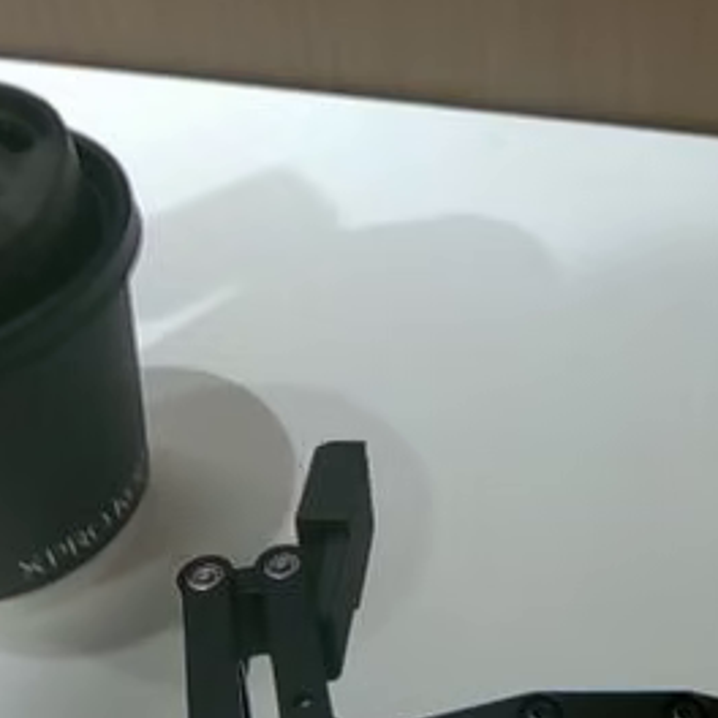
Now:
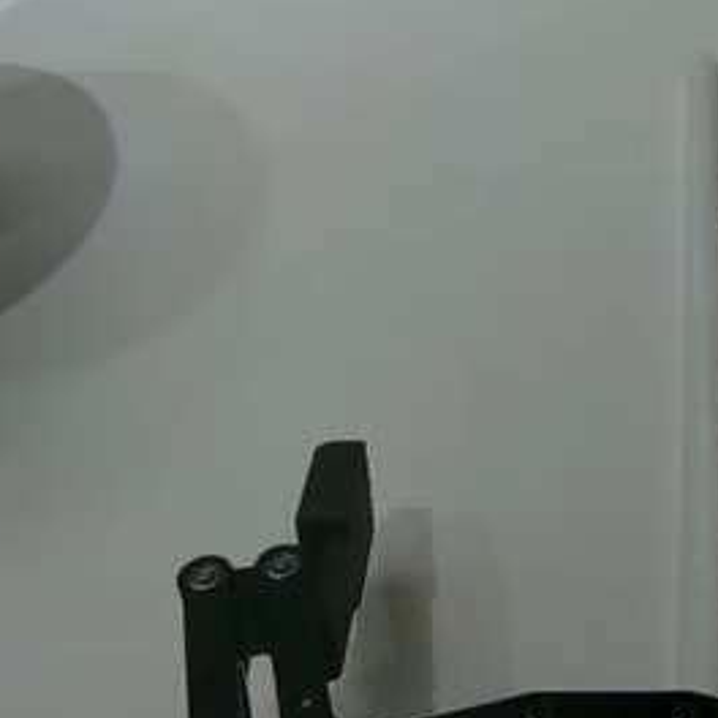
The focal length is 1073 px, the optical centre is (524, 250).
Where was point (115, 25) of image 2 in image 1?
[292, 342]
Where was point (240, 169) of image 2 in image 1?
[401, 494]
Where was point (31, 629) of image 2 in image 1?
out of view
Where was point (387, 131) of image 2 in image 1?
[528, 469]
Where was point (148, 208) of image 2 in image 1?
hidden
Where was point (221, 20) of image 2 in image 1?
[383, 346]
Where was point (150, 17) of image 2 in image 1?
[322, 337]
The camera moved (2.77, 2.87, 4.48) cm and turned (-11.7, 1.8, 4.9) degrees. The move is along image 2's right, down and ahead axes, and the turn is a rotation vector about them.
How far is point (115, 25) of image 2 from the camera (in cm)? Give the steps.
In image 1: (292, 342)
Lens distortion: small
With the camera's turn undone = (292, 342) rotated by (11.7, -1.8, -4.9) degrees = (255, 143)
Disparity in x = 255 - 115 = 140 px
Pixels from centre = 255 - 524 = -269 px
Depth = (focal length × move right - pixels from centre × move ahead) / disparity = (1073 × 2.77 - (-269) × 4.48) / 140 = (2972.21 - (-1205.12)) / 140 = 4177.33 / 140 = 29.8 cm
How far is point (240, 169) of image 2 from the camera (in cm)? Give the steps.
In image 1: (401, 494)
Lens distortion: small
With the camera's turn undone = (401, 494) rotated by (11.7, -1.8, -4.9) degrees = (382, 282)
Disparity in x = 382 - 240 = 142 px
Pixels from centre = 382 - 524 = -142 px
Depth = (focal length × move right - pixels from centre × move ahead) / disparity = (1073 × 2.77 - (-142) × 4.48) / 142 = (2972.21 - (-636.16)) / 142 = 3608.37 / 142 = 25.4 cm
